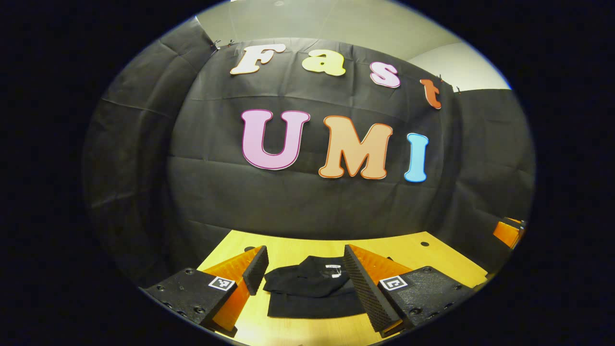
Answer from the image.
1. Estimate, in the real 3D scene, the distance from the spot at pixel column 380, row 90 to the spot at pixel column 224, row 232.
Roughly 43 inches in a straight line.
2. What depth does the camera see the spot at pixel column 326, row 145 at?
I'd estimate 25 inches.
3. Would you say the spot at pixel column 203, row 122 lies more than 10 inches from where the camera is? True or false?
true
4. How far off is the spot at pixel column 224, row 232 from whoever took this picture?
Around 24 inches.
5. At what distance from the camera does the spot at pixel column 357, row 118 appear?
Estimated at 24 inches.
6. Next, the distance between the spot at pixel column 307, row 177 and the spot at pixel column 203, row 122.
Approximately 24 inches.
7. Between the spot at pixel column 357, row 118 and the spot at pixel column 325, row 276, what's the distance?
Roughly 27 inches.
